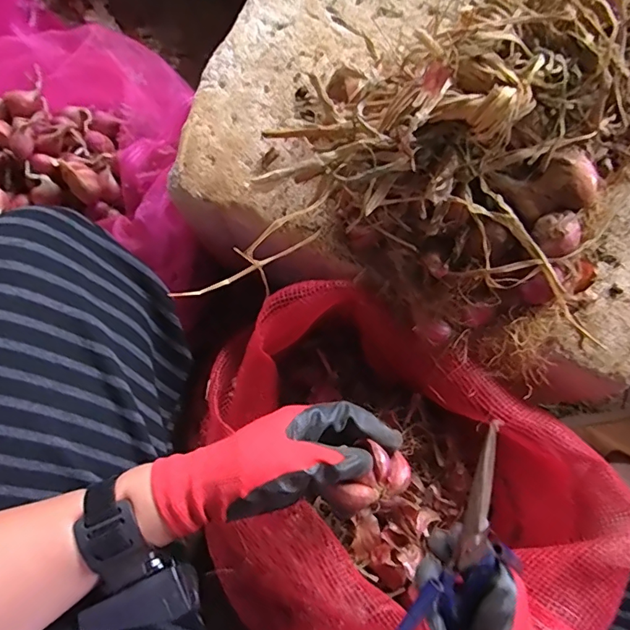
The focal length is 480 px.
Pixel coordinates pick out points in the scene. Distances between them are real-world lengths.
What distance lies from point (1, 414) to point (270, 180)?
25.7 centimetres

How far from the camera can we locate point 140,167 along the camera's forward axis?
543mm

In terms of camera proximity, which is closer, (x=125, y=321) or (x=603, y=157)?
(x=603, y=157)

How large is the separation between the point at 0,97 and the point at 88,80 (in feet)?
0.347

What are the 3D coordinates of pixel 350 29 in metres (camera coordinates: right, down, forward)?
(0.032, -0.256, 0.459)

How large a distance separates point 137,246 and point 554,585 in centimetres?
48.1

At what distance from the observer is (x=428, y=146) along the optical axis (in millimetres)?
323

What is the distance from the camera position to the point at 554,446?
392mm

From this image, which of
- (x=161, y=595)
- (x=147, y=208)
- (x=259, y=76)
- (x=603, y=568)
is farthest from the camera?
(x=147, y=208)

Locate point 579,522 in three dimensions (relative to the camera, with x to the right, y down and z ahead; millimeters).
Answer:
(230, 180, 398)

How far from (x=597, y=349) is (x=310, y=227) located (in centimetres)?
25.7

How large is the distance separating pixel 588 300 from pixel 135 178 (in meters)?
0.466

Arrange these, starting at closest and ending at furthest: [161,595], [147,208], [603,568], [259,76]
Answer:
1. [161,595]
2. [603,568]
3. [259,76]
4. [147,208]

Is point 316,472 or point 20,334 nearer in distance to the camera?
point 316,472

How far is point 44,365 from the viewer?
36.8 centimetres

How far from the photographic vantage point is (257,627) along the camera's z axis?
430 mm

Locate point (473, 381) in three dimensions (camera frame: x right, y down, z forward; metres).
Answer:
(0.136, 0.058, 0.406)

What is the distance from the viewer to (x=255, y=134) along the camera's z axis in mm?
443

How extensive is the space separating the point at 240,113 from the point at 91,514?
1.135 ft

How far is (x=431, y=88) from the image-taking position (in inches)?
11.07

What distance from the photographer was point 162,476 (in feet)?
1.002

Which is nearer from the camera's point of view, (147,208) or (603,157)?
(603,157)

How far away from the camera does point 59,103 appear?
1.999ft
